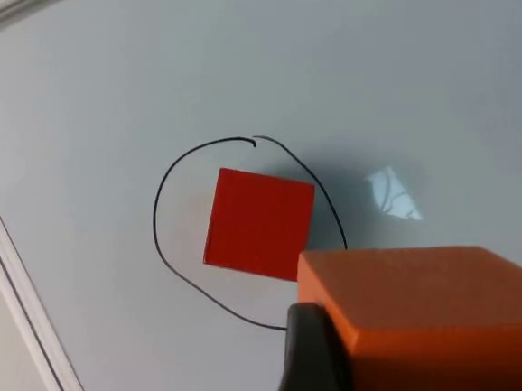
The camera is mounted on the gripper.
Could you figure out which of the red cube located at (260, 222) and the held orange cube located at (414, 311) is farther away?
the red cube
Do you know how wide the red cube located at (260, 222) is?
0.049 m
